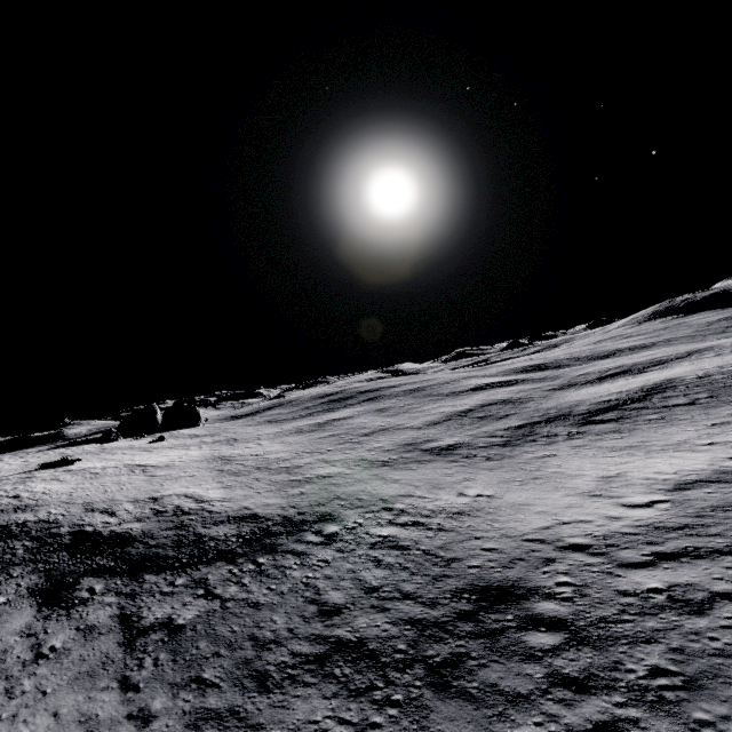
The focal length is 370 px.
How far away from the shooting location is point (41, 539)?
2430cm

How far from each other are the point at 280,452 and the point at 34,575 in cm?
2665

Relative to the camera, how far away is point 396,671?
1126 centimetres

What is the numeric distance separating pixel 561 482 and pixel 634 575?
9610 millimetres

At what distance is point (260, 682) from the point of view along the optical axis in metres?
12.0

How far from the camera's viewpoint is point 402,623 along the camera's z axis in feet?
43.1

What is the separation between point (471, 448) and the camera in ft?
108

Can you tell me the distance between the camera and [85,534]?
81.5ft

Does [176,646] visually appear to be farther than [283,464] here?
No

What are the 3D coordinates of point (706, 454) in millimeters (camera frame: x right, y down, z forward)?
(19741, 5143, 21234)

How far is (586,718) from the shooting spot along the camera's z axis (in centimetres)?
859

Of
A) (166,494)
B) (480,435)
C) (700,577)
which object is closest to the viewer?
(700,577)

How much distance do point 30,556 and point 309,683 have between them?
856 inches

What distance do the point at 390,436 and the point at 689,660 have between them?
35.4 metres

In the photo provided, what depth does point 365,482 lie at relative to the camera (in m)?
28.9

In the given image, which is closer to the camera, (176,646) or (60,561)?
(176,646)

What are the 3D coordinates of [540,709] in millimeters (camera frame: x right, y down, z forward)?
(4315, 8503, 9055)

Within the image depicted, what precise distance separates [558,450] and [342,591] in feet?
66.7

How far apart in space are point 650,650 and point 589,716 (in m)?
2.76

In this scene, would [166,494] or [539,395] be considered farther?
[539,395]

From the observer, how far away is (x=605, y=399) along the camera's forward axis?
38.3 metres

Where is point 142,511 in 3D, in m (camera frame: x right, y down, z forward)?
(-17.20, 11.22, 28.16)

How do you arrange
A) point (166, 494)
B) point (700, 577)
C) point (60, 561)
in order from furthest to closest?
point (166, 494)
point (60, 561)
point (700, 577)
